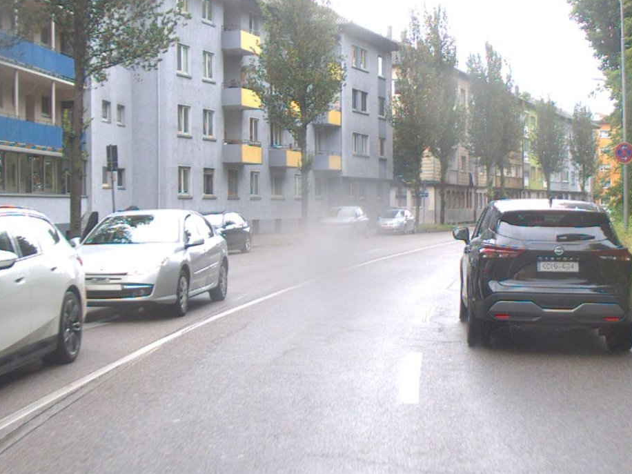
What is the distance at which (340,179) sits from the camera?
7026cm

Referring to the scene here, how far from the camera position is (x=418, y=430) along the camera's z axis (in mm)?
7958

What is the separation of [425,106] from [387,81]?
333 inches

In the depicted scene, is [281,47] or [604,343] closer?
[604,343]

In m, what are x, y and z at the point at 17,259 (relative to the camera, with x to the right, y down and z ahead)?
(-2.45, 0.18, 9.20)

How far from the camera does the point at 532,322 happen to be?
11266 millimetres

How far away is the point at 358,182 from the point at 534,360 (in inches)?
2431

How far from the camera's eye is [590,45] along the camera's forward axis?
6584 centimetres

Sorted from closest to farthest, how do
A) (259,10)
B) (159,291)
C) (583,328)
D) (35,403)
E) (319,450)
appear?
(319,450) → (35,403) → (583,328) → (159,291) → (259,10)

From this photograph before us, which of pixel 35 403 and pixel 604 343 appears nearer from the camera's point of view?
pixel 35 403

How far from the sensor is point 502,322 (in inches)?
436

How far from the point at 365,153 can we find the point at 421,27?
877 centimetres

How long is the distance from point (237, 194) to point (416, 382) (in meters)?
48.0

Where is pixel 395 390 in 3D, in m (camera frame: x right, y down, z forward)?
(0.68, 1.25, 9.55)

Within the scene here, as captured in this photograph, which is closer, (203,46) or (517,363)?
(517,363)

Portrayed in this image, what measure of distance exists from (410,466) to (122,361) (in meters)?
5.14

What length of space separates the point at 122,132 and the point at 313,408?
41.3 metres

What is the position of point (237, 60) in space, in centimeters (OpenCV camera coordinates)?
(-412, -881, 5816)

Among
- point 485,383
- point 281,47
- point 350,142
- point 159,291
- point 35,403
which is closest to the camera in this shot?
point 35,403

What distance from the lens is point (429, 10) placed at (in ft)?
256

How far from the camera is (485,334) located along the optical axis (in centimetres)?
1166

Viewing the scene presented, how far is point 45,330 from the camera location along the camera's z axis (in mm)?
10206

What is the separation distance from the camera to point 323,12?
50.8 meters
